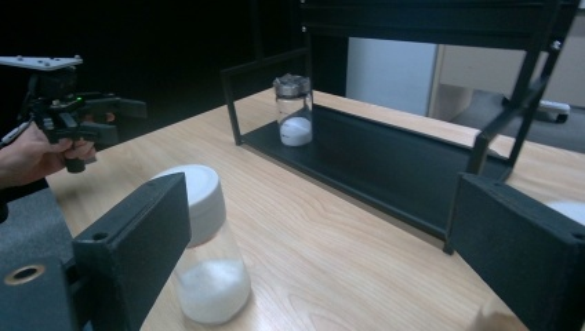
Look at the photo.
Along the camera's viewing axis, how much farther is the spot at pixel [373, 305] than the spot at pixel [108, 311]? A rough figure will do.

217 millimetres

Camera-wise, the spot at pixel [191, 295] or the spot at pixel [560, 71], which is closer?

the spot at pixel [191, 295]

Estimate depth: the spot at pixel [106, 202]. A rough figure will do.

469 millimetres

